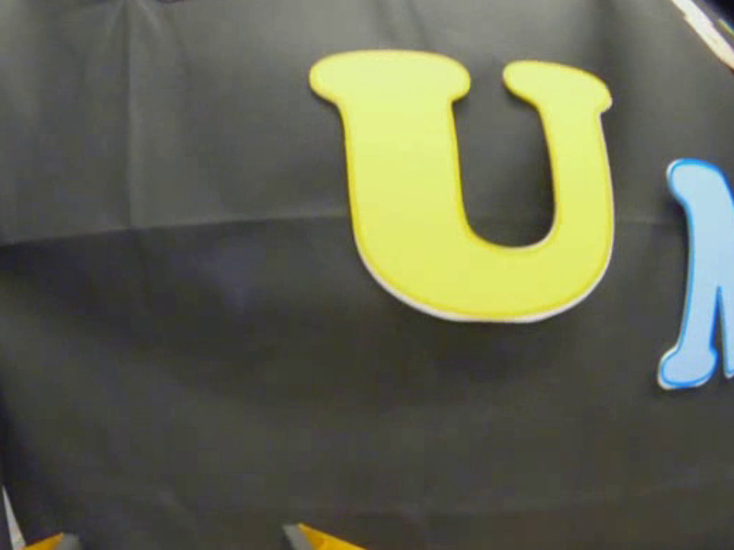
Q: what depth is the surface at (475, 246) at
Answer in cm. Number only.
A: 49.4
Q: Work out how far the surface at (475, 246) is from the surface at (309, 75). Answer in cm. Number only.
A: 28.2
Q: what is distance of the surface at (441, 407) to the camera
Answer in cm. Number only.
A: 50.7
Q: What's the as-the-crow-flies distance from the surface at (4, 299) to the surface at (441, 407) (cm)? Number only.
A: 60.7
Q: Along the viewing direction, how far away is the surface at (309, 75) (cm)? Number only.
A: 48.5
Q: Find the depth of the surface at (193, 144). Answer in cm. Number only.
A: 48.4
